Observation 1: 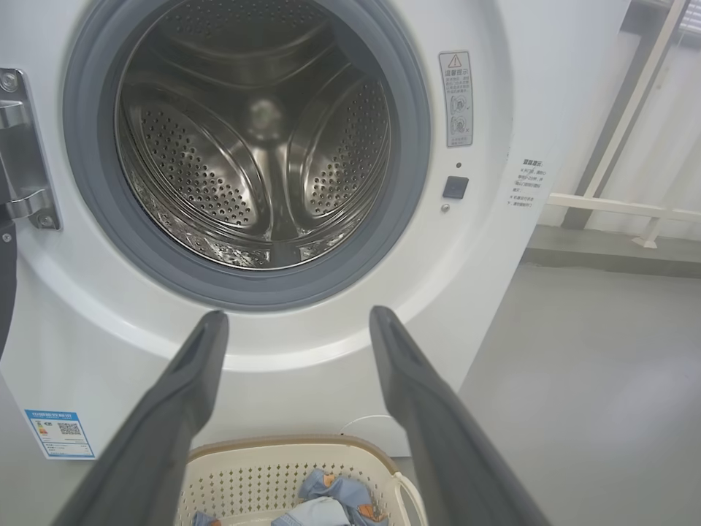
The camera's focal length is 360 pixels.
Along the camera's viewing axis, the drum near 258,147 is 60.0 cm out.
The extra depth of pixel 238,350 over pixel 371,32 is 15.4 cm.
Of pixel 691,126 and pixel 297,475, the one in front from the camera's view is pixel 297,475.
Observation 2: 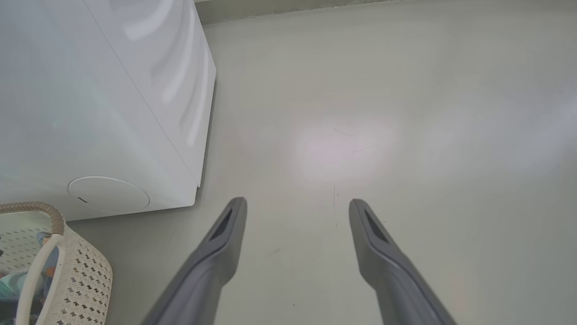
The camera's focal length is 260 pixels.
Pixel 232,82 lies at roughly 72.9 cm from the camera.
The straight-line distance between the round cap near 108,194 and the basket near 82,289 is 12.7 cm.
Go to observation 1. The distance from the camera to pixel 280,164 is 61.9 cm.
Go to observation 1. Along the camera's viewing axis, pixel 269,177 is 62.5 cm out.
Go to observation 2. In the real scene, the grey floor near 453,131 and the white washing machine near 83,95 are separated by 60.3 cm, point to point.
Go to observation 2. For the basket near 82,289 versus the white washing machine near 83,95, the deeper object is the basket.
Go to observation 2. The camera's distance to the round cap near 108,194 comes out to 37.0 cm.
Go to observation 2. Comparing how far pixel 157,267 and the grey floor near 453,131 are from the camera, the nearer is pixel 157,267.
